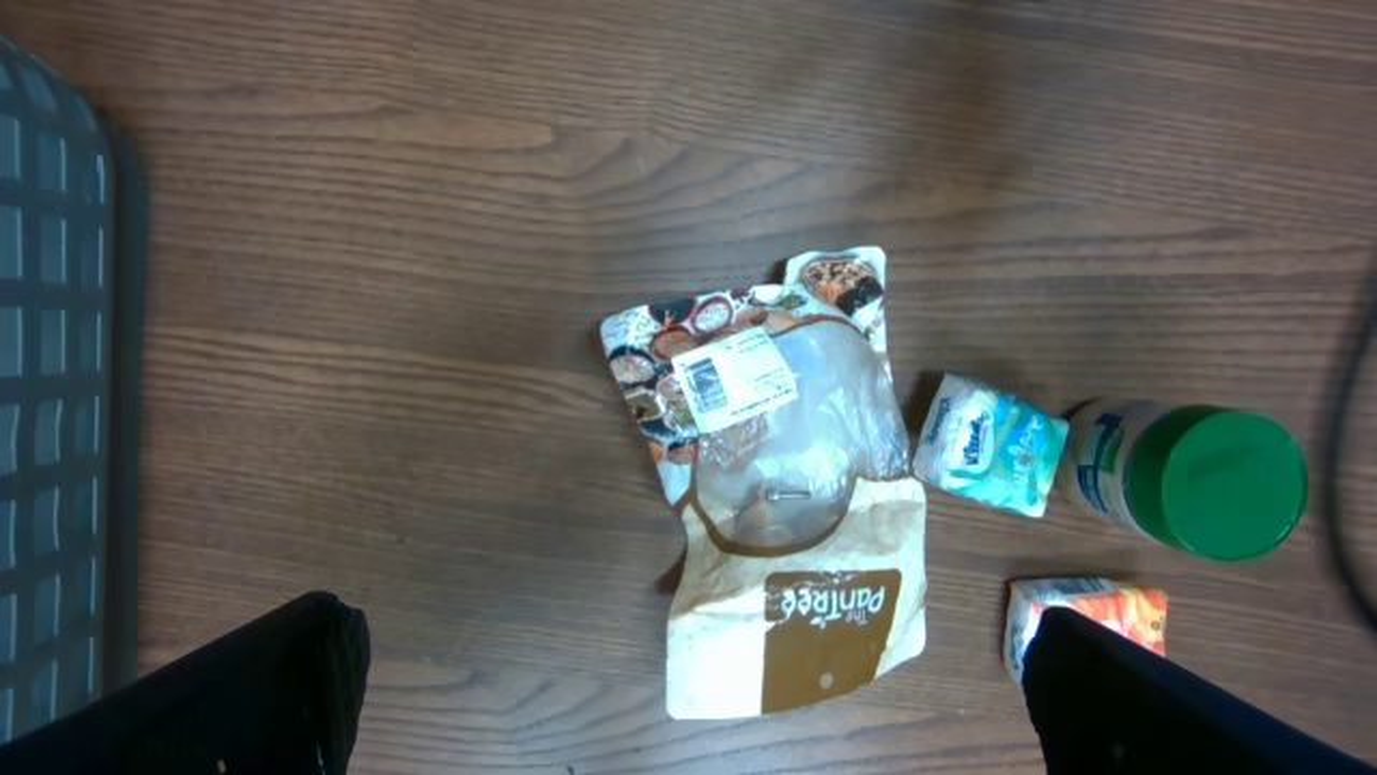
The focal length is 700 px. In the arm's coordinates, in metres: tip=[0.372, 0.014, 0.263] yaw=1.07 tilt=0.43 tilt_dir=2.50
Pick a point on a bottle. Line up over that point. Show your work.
Bottle: pixel (1188, 472)
Spot straight below the gripper: (656, 443)
Offset right in the picture ≈ 0.224 m
Offset up in the picture ≈ -0.006 m
Picture right, in the arm's axes = (cos(yaw), sin(yaw)) = (cos(1.07), sin(1.07)) = (0.480, 0.877)
Picture up, in the arm's axes = (-sin(yaw), cos(yaw)) = (-0.877, 0.480)
Move = offset right * picture right + offset up * picture up = 0.224 * (0.480, 0.877) + (-0.006) * (-0.877, 0.480) = (0.113, 0.194) m
Target = tip + move = (0.372, 0.014) + (0.113, 0.194) = (0.485, 0.208) m
Distance to move = sqrt(0.113^2 + 0.194^2) = 0.225 m
Lined up before the move (within 0.02 m)? 0.225 >= 0.02, so no
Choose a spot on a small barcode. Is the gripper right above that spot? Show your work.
Small barcode: pixel (711, 397)
Spot straight below the gripper: (656, 443)
Offset right in the picture ≈ 0.024 m
Offset up in the picture ≈ 0.022 m
Picture right, in the arm's axes = (cos(yaw), sin(yaw)) = (cos(1.07), sin(1.07)) = (0.480, 0.877)
Picture up, in the arm's axes = (-sin(yaw), cos(yaw)) = (-0.877, 0.480)
Move = offset right * picture right + offset up * picture up = 0.024 * (0.480, 0.877) + 0.022 * (-0.877, 0.480) = (-0.008, 0.032) m
Target = tip + move = (0.372, 0.014) + (-0.008, 0.032) = (0.364, 0.046) m
Distance to move = sqrt((-0.008)^2 + 0.032^2) = 0.033 m
Lined up (within 0.02 m)? 0.033 >= 0.02, so no
